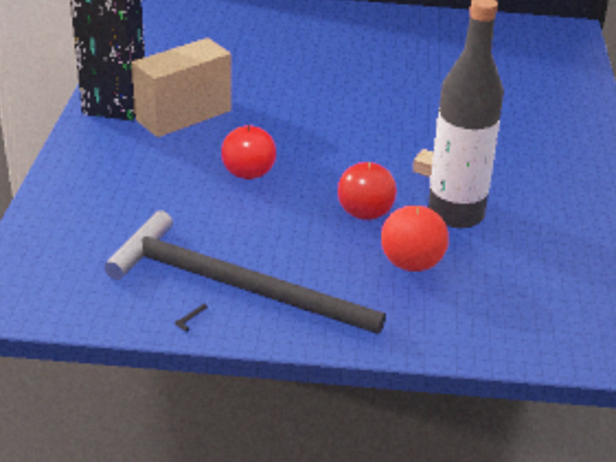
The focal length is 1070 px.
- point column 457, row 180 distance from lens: 4.4ft
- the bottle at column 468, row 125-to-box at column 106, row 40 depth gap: 0.7ft
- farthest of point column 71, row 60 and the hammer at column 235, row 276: point column 71, row 60
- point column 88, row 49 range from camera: 4.9ft
